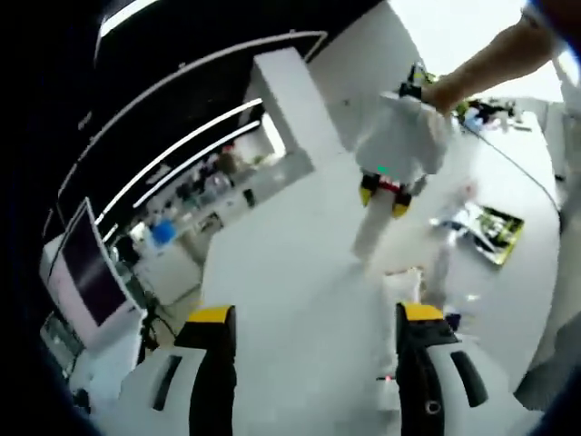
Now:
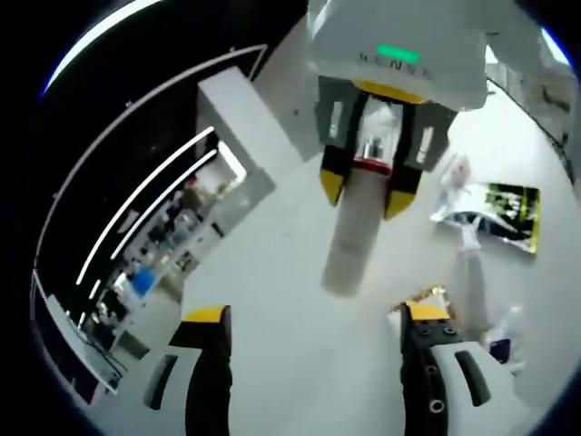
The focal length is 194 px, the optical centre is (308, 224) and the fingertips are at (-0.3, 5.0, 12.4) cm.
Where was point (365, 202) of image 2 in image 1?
[382, 206]
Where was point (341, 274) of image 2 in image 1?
[362, 248]
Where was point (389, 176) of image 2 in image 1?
[397, 195]
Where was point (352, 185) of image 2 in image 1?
[376, 196]
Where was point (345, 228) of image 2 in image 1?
[369, 220]
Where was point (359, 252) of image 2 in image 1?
[375, 236]
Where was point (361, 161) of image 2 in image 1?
[383, 183]
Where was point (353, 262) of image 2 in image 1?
[370, 241]
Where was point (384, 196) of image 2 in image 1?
[392, 205]
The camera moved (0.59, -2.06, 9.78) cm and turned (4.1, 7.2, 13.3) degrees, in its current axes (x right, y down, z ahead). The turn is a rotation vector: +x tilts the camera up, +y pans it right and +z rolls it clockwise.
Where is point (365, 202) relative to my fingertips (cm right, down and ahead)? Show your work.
Match in image 1: (382, 206)
Lens distortion: too large to triangulate
Estimated depth: about 15.3 cm
Right of the camera = (x - centre x) * depth / focal length = (365 - 308) * 15.3 / 194 = 4.5 cm
Down from the camera = (y - centre y) * depth / focal length = (202 - 224) * 15.3 / 194 = -1.7 cm
From the fingertips = (right, down, depth) - fingertips = (4.5, -1.7, 15.3) - (-0.3, 5.0, 12.4) = (4.8, -6.7, 2.9) cm
Would closing now pinch that exact spot? no
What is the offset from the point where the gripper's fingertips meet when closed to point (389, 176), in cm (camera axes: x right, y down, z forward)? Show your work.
Match in image 1: (397, 195)
Lens distortion: too large to triangulate
Estimated depth: about 14.7 cm
Right of the camera: about 6.7 cm
Down from the camera: about -3.9 cm
From the fingertips = (right, down, depth) - fingertips = (6.7, -3.9, 14.7) - (-0.3, 5.0, 12.4) = (7.0, -8.9, 2.3) cm
Would closing now pinch that exact spot? no
